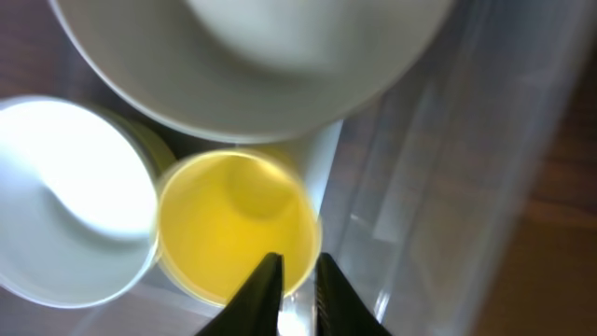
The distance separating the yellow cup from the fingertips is 12.1 centimetres.
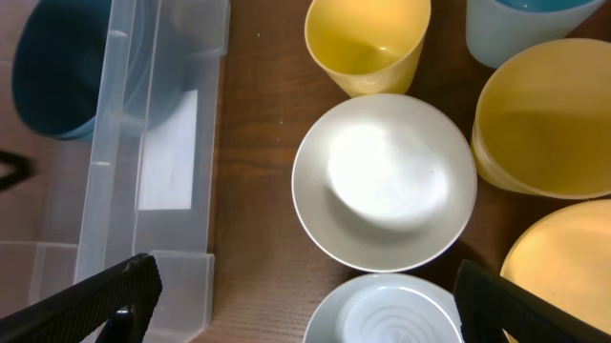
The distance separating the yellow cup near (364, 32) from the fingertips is 21.3 centimetres.
